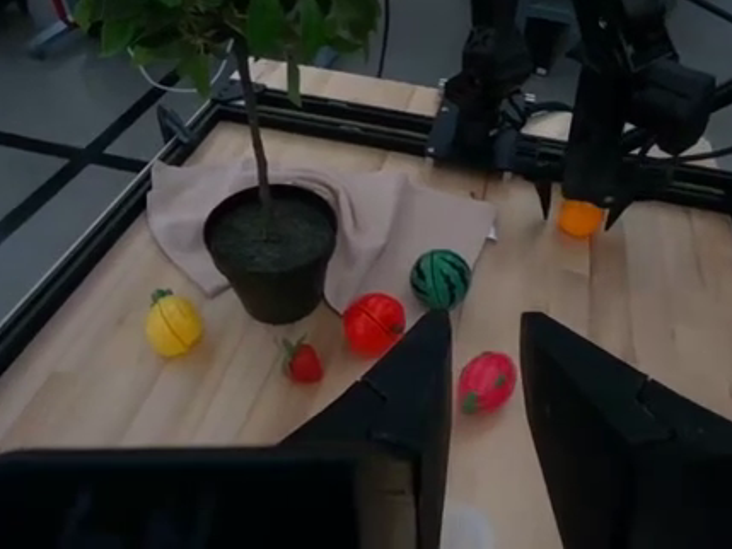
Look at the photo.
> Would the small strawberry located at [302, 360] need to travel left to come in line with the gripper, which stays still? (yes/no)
No
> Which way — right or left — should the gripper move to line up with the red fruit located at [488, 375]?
Right
